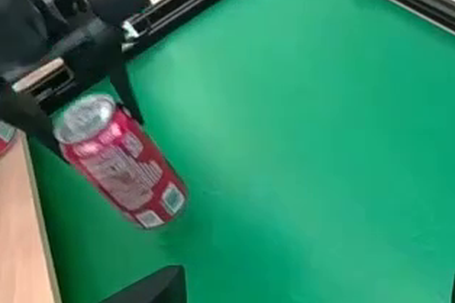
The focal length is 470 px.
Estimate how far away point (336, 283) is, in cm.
38.9
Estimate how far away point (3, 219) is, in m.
0.502
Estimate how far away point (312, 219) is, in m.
0.434
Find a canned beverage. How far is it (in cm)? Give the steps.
Position in the image: (106, 145)
Endpoints: (68, 108), (176, 215)
Size in the image = sqrt((176 - 68)^2 + (215 - 108)^2) = 152 px
Actual size: about 12.8 cm
Distance = focal length * actual size / size in the image = 470 * 12.8 / 152 = 39.6 cm
